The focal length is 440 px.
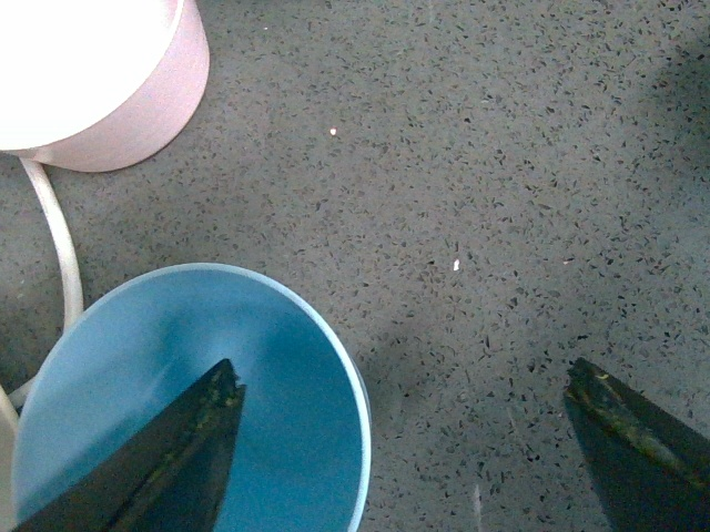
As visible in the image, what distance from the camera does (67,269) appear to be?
19.1cm

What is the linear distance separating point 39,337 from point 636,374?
242mm

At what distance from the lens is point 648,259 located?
0.163 meters

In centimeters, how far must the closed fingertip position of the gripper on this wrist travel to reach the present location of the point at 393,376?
7.1

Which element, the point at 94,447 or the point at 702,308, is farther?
the point at 702,308

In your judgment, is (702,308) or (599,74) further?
(599,74)

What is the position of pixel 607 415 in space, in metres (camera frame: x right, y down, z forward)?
(0.049, 0.028, 0.085)

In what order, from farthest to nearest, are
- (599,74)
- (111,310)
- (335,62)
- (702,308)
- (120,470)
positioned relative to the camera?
(335,62) > (599,74) > (702,308) > (111,310) > (120,470)

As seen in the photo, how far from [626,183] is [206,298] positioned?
0.160m

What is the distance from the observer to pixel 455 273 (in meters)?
0.174

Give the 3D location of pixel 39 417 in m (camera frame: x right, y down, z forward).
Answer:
(-0.072, 0.033, 0.100)

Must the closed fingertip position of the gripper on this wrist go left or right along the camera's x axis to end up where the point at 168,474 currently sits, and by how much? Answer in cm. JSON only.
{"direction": "left", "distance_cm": 4.1}

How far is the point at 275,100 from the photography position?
0.665 ft

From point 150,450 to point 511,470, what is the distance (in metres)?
0.131

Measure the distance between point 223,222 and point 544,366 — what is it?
5.60 inches

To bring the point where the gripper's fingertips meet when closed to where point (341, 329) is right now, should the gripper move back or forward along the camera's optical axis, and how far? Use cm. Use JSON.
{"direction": "forward", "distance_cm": 7.4}

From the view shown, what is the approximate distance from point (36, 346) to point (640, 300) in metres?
0.248

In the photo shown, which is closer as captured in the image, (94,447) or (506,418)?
(94,447)

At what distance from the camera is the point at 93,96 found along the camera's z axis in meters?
0.214

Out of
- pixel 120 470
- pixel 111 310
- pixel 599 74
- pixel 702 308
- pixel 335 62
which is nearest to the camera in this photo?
pixel 120 470

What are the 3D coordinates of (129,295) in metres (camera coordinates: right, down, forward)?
(-0.054, 0.006, 0.106)

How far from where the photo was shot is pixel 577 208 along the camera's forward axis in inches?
6.75

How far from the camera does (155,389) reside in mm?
128

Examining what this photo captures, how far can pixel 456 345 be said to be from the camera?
0.551 ft

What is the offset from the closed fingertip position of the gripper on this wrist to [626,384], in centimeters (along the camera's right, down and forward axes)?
(4.1, 0.3, -1.9)

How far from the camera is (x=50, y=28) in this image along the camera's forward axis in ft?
0.719

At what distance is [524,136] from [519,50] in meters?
0.041
